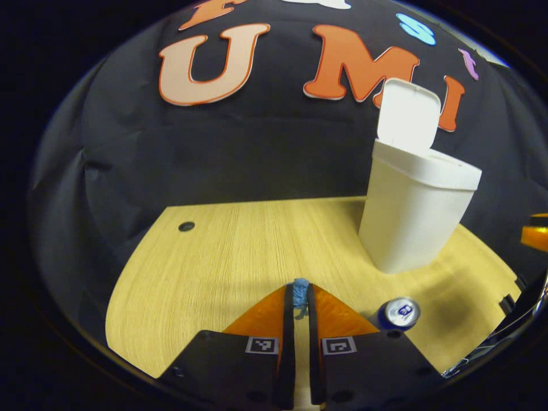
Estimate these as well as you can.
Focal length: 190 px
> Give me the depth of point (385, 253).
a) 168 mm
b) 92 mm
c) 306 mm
c)
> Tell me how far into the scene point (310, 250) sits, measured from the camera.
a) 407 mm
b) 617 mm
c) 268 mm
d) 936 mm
a)
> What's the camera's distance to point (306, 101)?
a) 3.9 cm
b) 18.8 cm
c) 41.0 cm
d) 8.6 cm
c)
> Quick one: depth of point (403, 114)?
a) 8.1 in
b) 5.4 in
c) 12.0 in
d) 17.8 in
c)
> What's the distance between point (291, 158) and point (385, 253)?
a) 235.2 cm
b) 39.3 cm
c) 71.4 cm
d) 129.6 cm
b)
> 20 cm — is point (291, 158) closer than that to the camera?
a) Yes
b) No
b)
